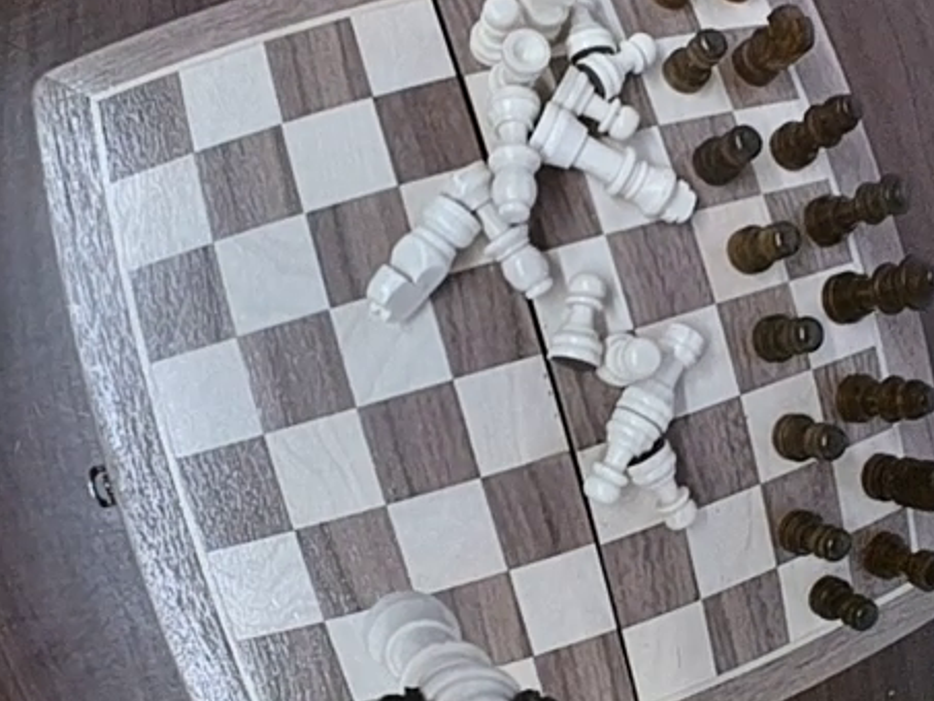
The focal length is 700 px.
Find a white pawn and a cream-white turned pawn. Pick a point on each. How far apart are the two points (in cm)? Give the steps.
White pawn: at (576, 343), depth ≈ 19.5 cm
Cream-white turned pawn: at (644, 409), depth ≈ 19.5 cm
Gap across the image ≈ 2.7 cm
Depth gap = 19.5 − 19.5 = 0.0 cm
Straight-line distance = √(gap across the image² + depth gap²) = √(2.7² + 0.0²) = 2.7 cm
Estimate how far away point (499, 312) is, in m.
0.209
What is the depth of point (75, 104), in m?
0.203
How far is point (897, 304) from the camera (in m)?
0.181
